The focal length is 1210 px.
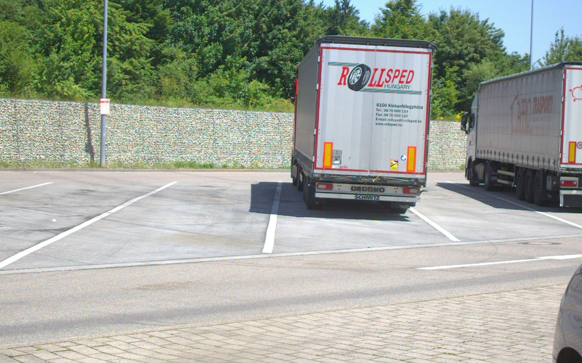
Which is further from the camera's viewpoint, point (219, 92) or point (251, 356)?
point (219, 92)

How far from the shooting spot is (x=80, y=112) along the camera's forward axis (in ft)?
157

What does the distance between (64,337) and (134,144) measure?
40.3m

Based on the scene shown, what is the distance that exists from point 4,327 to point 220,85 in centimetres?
4656

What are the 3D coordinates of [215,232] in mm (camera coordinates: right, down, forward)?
(-1401, 940, 22253)

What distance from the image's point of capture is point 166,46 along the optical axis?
55286 mm

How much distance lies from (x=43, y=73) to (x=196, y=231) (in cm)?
2925

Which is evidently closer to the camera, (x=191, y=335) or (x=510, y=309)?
(x=191, y=335)

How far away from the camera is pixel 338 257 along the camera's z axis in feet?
61.1

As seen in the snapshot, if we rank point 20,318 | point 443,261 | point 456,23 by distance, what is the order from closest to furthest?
point 20,318
point 443,261
point 456,23

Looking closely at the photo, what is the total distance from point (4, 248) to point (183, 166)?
103 feet

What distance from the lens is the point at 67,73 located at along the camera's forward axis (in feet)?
165

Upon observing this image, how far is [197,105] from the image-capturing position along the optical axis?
174 feet

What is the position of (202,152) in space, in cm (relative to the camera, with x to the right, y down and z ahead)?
(-381, -124, 5218)

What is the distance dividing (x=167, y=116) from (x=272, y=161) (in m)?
6.14

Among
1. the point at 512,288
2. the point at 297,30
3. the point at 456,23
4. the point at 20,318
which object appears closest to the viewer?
the point at 20,318

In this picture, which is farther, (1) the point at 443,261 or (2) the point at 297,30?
(2) the point at 297,30

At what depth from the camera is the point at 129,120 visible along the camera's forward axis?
49.6 metres

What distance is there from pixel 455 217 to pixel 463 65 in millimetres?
43784

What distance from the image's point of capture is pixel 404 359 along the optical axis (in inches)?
332

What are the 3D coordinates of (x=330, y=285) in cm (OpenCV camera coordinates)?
(46, 122, 1413)

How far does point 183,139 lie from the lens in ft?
169

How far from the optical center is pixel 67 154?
1858 inches
